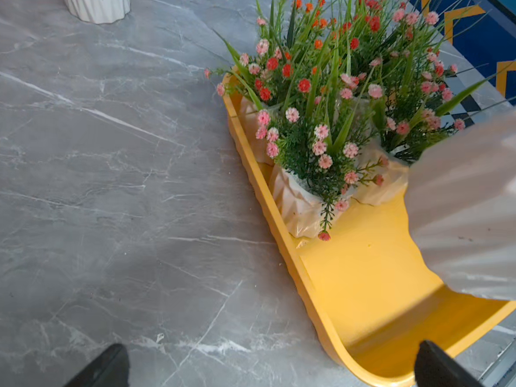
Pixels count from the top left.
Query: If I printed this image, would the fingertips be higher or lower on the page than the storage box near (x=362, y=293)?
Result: lower
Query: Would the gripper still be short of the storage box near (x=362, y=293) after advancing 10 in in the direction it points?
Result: nope
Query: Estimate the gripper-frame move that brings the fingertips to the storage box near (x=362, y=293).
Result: right by 100 mm, down by 159 mm, forward by 186 mm
